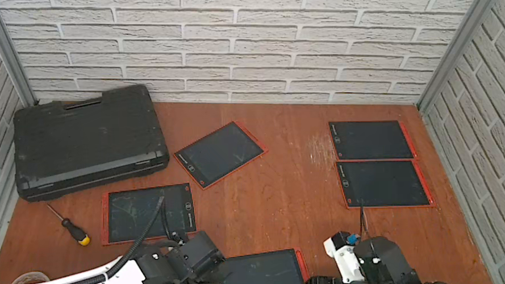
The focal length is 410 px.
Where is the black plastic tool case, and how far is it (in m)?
(110, 138), 1.057 m
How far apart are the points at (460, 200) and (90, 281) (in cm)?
100.4
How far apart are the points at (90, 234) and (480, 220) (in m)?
0.953
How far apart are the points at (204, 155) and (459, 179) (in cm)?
69.4
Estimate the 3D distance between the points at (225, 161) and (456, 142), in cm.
63.2
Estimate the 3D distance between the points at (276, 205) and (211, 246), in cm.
41.5
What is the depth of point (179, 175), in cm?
107.0
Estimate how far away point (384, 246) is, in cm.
62.7
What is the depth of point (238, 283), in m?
0.878
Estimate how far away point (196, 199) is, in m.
1.021
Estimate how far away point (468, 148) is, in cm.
106.7
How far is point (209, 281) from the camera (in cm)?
74.1
